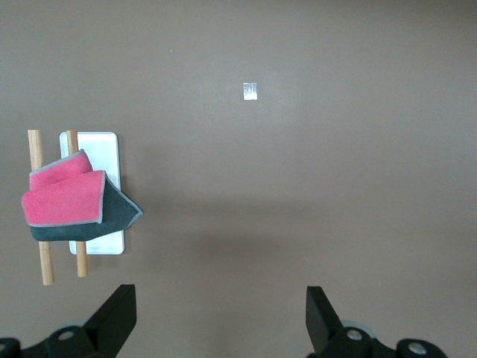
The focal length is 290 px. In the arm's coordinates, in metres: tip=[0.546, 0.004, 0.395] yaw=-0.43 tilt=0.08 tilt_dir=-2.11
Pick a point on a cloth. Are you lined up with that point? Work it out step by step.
Cloth: at (71, 203)
Going straight down, the gripper lands at: (237, 179)
Gap right in the image: about -0.255 m
Gap up in the image: about -0.013 m
Image right, in the arm's axes = (cos(yaw), sin(yaw)) = (cos(-0.43), sin(-0.43)) = (0.909, -0.417)
Image up, in the arm's axes = (-sin(yaw), cos(yaw)) = (0.417, 0.909)
Move = gap right * image right + gap up * image up = -0.255 * (0.909, -0.417) + (-0.013) * (0.417, 0.909) = (-0.237, 0.095) m
Goal = tip + move = (0.546, 0.004) + (-0.237, 0.095) = (0.309, 0.099) m
Distance to move = sqrt((-0.237)^2 + 0.095^2) = 0.255 m
Lined up (within 0.02 m)? 0.255 >= 0.02, so no
